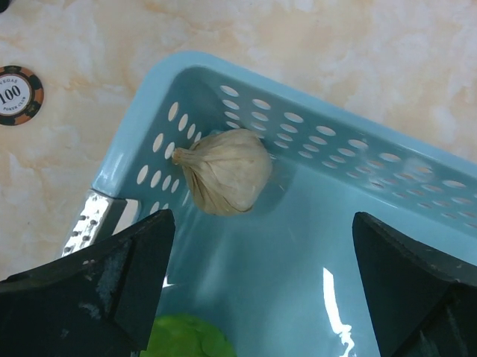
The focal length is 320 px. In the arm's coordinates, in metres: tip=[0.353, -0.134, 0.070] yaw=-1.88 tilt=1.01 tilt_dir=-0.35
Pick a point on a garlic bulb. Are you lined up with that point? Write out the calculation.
Garlic bulb: at (225, 171)
Going straight down, the gripper lands at: (255, 221)
Error right in the picture ≈ -0.017 m
Error up in the picture ≈ 0.024 m
Picture right, in the arm's axes = (cos(yaw), sin(yaw)) = (cos(-1.88), sin(-1.88)) = (-0.304, -0.953)
Picture up, in the arm's axes = (-sin(yaw), cos(yaw)) = (0.953, -0.304)
Move = error right × picture right + error up × picture up = -0.017 × (-0.304, -0.953) + 0.024 × (0.953, -0.304) = (0.028, 0.009) m
New position = tip + move = (0.353, -0.134) + (0.028, 0.009) = (0.381, -0.125) m
Length of the move = √(0.028² + 0.009²) = 0.029 m
Lined up (within 0.02 m)? 0.029 ≥ 0.02, so no
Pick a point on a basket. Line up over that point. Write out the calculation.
Basket: at (387, 171)
Going straight down, the gripper lands at: (255, 221)
Error right in the picture ≈ 0.062 m
Error up in the picture ≈ 0.024 m
Picture right, in the arm's axes = (cos(yaw), sin(yaw)) = (cos(-1.88), sin(-1.88)) = (-0.304, -0.953)
Picture up, in the arm's axes = (-sin(yaw), cos(yaw)) = (0.953, -0.304)
Move = error right × picture right + error up × picture up = 0.062 × (-0.304, -0.953) + 0.024 × (0.953, -0.304) = (0.004, -0.066) m
New position = tip + move = (0.353, -0.134) + (0.004, -0.066) = (0.357, -0.200) m
Length of the move = √(0.004² + (-0.066)²) = 0.066 m
Lined up already (within 0.02 m)? 0.066 ≥ 0.02, so no
